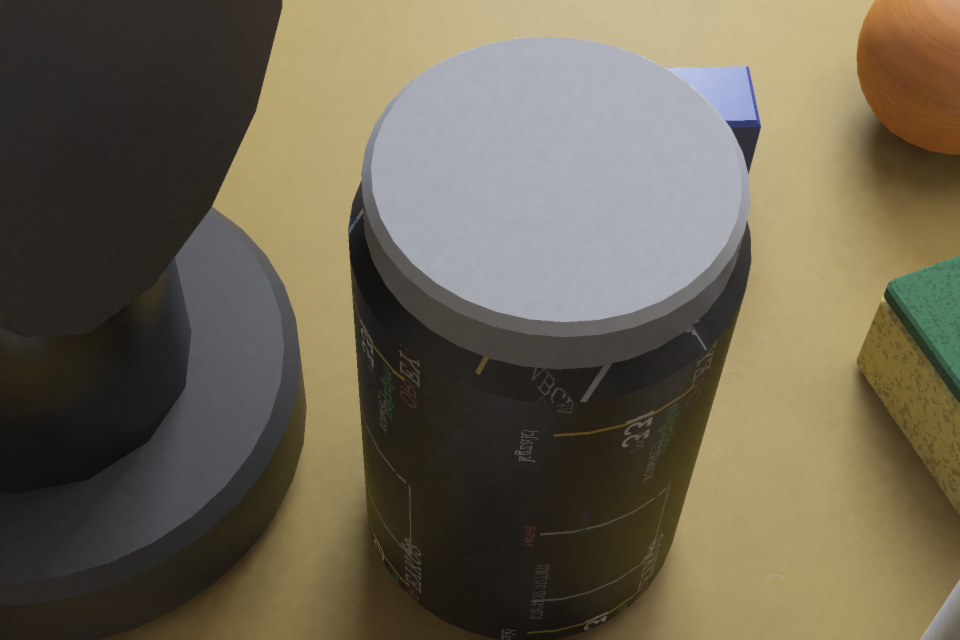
**Pick the nearer of the jar seen at 541,326 and pixel 52,21.**
Pixel 52,21

**Pick the nearer of pixel 273,300 and pixel 80,295.**
Pixel 80,295

**Pick the nearer of pixel 386,226 and pixel 927,415.**
Pixel 386,226

**Pick the nearer of pixel 134,229 and pixel 664,561.**
Pixel 134,229

**Judging from the image, how far is pixel 52,21 from the jar seen at 541,326? I need it in cm.**
Roughly 10.1 centimetres

**How far is it from pixel 80,295 over to pixel 273,300? I need it in cm.**
Roughly 12.7 centimetres

